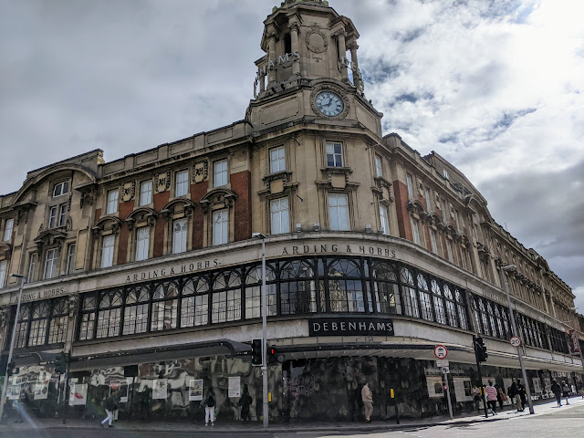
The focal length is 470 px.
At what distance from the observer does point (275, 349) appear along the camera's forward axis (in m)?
22.1

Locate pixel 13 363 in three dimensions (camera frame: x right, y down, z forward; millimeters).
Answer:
(-16895, 8766, 28594)

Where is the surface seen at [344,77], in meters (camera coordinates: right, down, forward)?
(3.86, -10.44, 34.72)

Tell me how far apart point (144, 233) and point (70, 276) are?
664 cm

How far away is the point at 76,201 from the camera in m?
37.8

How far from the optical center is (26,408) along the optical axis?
32750 millimetres

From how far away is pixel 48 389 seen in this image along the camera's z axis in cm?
3256

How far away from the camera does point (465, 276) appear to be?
121 feet

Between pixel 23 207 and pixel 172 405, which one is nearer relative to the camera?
pixel 172 405

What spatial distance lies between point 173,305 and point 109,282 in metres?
6.12

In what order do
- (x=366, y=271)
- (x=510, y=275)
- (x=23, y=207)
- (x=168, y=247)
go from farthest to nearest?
(x=510, y=275), (x=23, y=207), (x=168, y=247), (x=366, y=271)

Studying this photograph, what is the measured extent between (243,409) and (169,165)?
57.8 feet

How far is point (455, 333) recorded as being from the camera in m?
32.6

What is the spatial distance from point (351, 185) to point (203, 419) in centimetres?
1593

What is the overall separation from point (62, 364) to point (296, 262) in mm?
14635

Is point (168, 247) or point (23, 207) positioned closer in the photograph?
point (168, 247)

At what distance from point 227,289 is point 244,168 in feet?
26.5

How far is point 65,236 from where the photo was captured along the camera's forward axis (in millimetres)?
36719

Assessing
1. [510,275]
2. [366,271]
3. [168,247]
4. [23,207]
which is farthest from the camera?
[510,275]

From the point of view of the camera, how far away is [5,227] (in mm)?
41406

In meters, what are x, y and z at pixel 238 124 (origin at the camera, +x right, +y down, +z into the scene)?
(-3.66, -6.47, 32.31)

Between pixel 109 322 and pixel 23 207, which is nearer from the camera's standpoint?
pixel 109 322

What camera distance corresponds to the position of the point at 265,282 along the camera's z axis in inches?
1041
